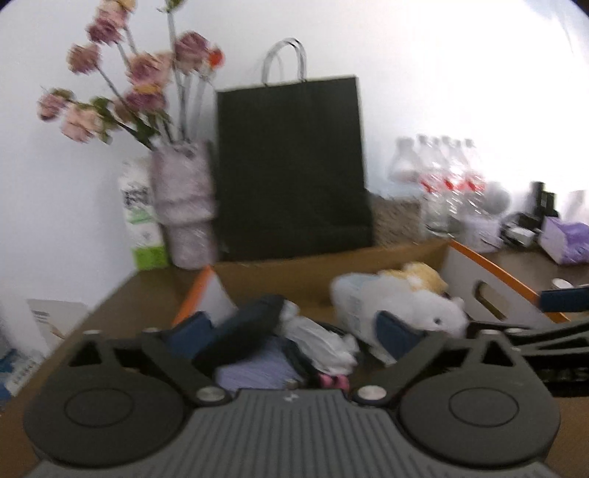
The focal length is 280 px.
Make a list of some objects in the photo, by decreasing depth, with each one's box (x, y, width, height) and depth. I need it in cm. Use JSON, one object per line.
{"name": "clear plastic bottle", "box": [445, 141, 24, 92], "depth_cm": 50.8}
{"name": "clear plastic bottle", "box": [464, 139, 23, 76], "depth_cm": 50.1}
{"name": "clear plastic bottle", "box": [418, 136, 31, 100], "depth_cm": 49.7}
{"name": "black paper bag", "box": [217, 77, 155, 183], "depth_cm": 45.9}
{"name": "pink flower", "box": [125, 89, 41, 23], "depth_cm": 34.9}
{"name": "pink flower", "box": [174, 32, 34, 42], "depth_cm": 32.1}
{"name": "pink flower", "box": [61, 104, 40, 39], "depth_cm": 31.8}
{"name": "pink flower", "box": [127, 53, 45, 35], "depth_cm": 30.1}
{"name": "yellow plush toy", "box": [381, 263, 67, 32], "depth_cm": 28.7}
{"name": "cardboard box", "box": [174, 240, 393, 88], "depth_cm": 25.9}
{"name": "white plush toy", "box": [331, 274, 137, 78], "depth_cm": 24.6}
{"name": "crumpled white plastic bag", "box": [281, 301, 78, 75], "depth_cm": 20.5}
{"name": "purple cloth", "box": [215, 336, 85, 56], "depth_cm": 17.8}

